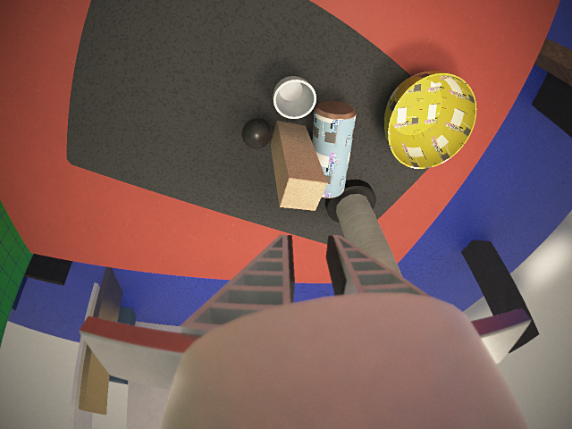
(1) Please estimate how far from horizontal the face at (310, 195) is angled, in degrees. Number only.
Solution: 0
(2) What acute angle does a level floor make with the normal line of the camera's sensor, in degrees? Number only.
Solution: 44
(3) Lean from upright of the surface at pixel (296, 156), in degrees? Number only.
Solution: 0
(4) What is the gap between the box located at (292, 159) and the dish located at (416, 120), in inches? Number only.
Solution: 3.8
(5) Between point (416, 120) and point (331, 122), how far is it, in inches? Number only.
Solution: 6.3
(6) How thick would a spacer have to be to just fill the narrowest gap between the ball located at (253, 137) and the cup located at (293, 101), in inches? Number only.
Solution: 1.0
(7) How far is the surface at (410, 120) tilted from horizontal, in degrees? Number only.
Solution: 0
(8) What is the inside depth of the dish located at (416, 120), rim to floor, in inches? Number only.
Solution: 2.1
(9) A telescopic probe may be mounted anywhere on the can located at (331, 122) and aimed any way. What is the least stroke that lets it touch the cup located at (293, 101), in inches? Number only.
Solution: 0.4
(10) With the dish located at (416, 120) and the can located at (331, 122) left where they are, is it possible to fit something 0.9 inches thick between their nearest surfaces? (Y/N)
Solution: Y.
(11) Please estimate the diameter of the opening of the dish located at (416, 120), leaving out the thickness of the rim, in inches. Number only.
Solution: 5.7
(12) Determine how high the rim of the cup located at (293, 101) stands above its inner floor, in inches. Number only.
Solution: 1.4
